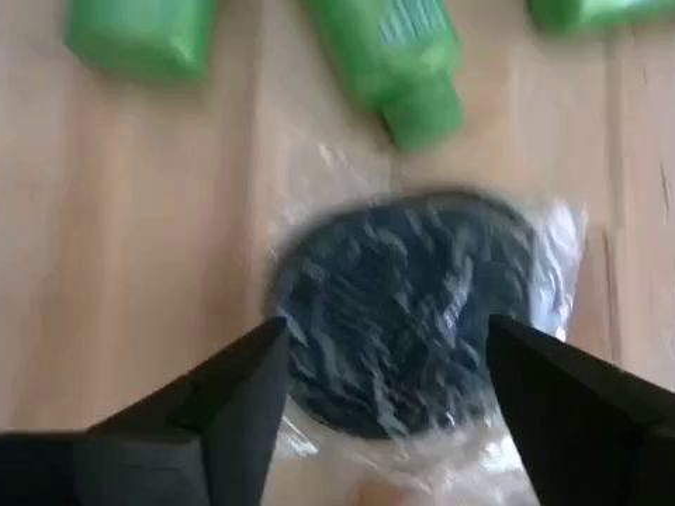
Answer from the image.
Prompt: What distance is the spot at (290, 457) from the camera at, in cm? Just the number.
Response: 13.9

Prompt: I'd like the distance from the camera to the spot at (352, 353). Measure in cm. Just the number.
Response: 13.3

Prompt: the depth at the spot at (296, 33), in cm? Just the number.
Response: 15.1

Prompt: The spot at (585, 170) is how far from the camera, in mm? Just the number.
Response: 160

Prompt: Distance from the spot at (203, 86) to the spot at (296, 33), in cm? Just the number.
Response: 3.5

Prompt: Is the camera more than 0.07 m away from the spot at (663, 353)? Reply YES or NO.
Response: YES

